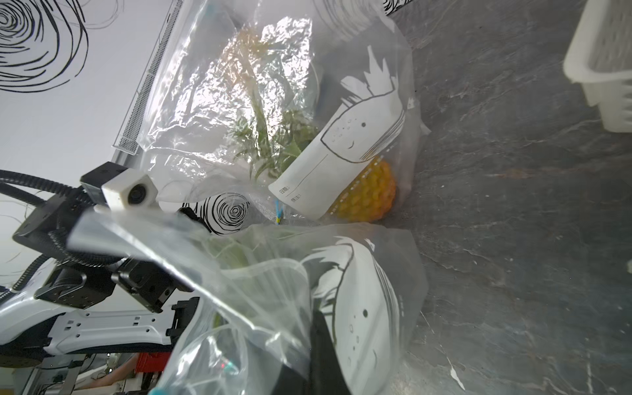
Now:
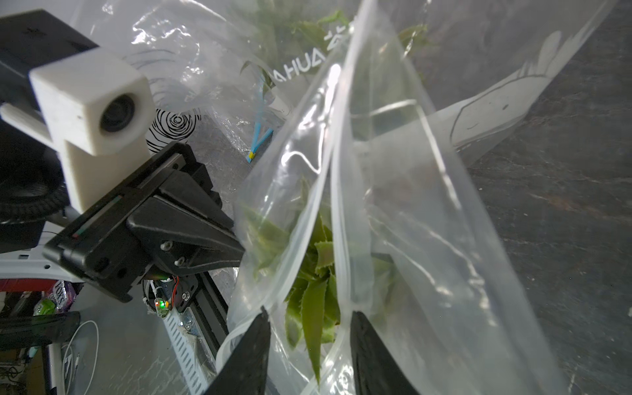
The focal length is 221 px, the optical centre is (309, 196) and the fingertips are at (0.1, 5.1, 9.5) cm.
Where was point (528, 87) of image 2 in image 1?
[368, 107]
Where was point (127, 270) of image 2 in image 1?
[155, 287]
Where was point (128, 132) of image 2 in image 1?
[144, 202]
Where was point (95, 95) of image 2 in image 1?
[124, 188]
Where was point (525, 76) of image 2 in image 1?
[355, 104]
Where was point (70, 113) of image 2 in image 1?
[115, 198]
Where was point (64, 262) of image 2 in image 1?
[122, 282]
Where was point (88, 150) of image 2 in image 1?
[124, 213]
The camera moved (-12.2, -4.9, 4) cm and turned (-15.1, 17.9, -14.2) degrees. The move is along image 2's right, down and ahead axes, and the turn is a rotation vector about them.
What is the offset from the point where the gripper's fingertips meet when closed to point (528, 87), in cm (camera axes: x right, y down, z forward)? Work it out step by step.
In image 1: (368, 107)
Lens distortion: small
With the camera's turn undone = (368, 107) rotated by (15.1, -17.9, 14.2) degrees = (331, 48)
Parallax in x = 331 - 528 = -197 px
Pixels from centre = 331 - 309 = 22 px
Depth = (focal length × move right - pixels from centre × move ahead) / parallax = (221 × (-12.2) - 22 × 4) / (-197) = (-2696.2 - 88) / (-197) = -2784.2 / (-197) = 14.1 cm
Right of the camera ≈ 14.1 cm
Down from the camera ≈ -6.6 cm
From the fingertips = (right, down, depth) - fingertips = (14.1, -6.6, 14.1) - (0.1, 5.1, 9.5) = (14.0, -11.7, 4.6) cm
Between the fingers? no
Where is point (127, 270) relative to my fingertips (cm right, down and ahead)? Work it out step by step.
In image 1: (155, 287)
Lens distortion: small
With the camera's turn undone = (155, 287) rotated by (15.1, -17.9, 14.2) degrees = (16, 183)
Parallax in x = 16 - 127 = -111 px
Pixels from centre = 16 - 309 = -293 px
Depth = (focal length × move right - pixels from centre × move ahead) / parallax = (221 × (-12.2) - (-293) × 4) / (-111) = (-2696.2 - (-1172)) / (-111) = -1524.2 / (-111) = 13.7 cm
Right of the camera ≈ -11.3 cm
Down from the camera ≈ 4.3 cm
From the fingertips = (right, down, depth) - fingertips = (-11.3, 4.3, 13.7) - (0.1, 5.1, 9.5) = (-11.4, -0.8, 4.2) cm
Between the fingers? no
